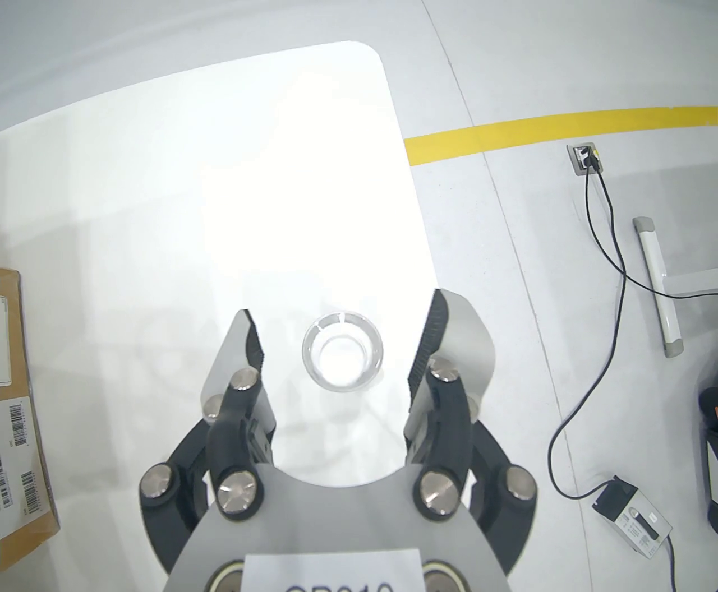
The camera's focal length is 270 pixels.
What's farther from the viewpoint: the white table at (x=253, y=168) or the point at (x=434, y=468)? The white table at (x=253, y=168) is deeper.
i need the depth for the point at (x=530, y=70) About 95.4 centimetres.
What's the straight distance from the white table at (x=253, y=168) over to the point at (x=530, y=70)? Straight line: 132.1 centimetres.
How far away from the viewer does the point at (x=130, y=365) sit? It's roughly 21.2 centimetres from the lens.
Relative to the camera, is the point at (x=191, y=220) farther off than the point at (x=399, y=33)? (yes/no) no
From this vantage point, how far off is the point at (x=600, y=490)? Roughly 76.7 centimetres from the viewpoint.
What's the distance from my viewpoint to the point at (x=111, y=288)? About 21.6 centimetres.
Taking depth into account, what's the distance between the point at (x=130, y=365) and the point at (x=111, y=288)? I'd say 6.5 centimetres.
